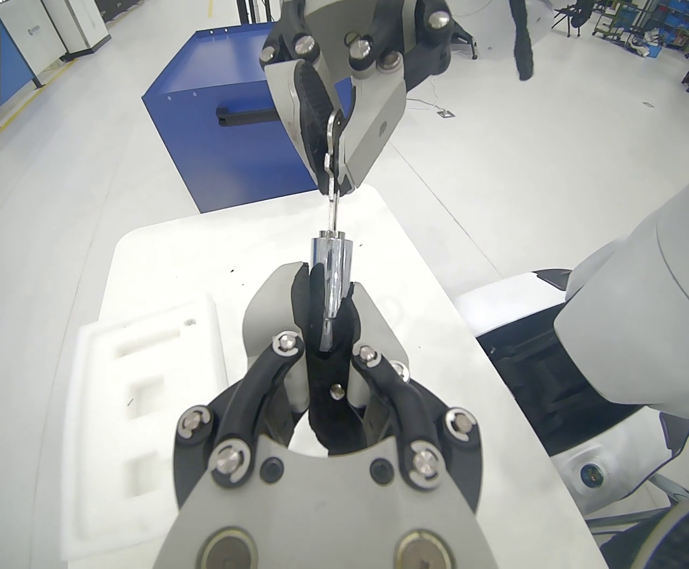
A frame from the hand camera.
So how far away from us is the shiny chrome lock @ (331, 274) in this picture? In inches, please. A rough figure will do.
4 inches.

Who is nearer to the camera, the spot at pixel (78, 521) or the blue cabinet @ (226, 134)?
The spot at pixel (78, 521).

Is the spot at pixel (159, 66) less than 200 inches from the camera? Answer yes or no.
Yes.

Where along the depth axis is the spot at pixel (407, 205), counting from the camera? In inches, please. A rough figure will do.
61 inches.

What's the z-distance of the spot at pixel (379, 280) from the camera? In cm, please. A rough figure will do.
47 centimeters.

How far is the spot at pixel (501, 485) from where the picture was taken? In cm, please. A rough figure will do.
29 centimeters.

